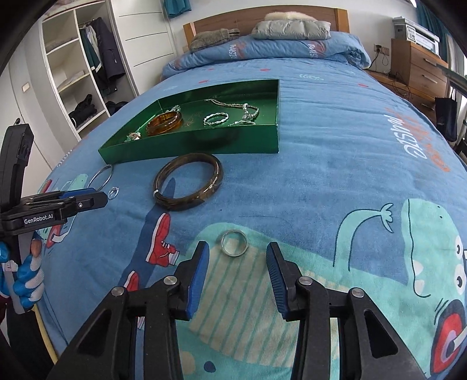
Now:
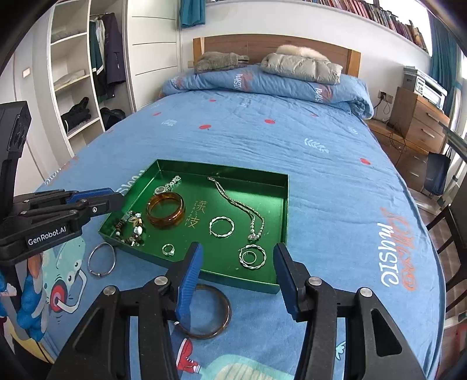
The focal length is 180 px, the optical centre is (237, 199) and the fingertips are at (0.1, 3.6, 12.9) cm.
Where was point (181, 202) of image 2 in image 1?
[178, 114]
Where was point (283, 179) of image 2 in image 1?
[275, 85]
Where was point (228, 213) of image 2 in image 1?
[222, 111]
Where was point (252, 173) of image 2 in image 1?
[246, 86]
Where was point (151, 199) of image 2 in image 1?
[150, 121]
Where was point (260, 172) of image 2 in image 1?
[253, 83]
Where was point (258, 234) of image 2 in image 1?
[252, 115]
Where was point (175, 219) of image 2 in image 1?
[171, 125]
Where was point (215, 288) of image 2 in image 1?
[207, 154]
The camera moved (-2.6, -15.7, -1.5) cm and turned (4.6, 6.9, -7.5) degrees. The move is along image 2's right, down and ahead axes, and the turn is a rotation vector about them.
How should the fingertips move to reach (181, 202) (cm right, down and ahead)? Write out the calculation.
Match in image 1: (178, 114)
Lens distortion: too large to triangulate
Estimated depth ≈ 31.1 cm
Right of the camera ≈ -10.1 cm
Down from the camera ≈ 0.5 cm
Offset = (right, down, depth) - fingertips = (-10.1, 0.5, 31.1) - (0.1, 3.6, 12.9) = (-10.2, -3.1, 18.2) cm
Is that point where the fingertips would close? no
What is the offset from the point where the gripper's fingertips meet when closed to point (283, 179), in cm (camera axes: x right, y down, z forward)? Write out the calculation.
Match in image 1: (275, 85)
Lens distortion: too large to triangulate
Estimated depth ≈ 34.8 cm
Right of the camera = (x - centre x) · depth / focal length = (283 - 237) · 34.8 / 180 = 8.9 cm
Down from the camera = (y - centre y) · depth / focal length = (179 - 199) · 34.8 / 180 = -3.9 cm
Offset = (right, down, depth) - fingertips = (8.9, -3.9, 34.8) - (0.1, 3.6, 12.9) = (8.8, -7.5, 21.9) cm
Is that point where the fingertips would close? no
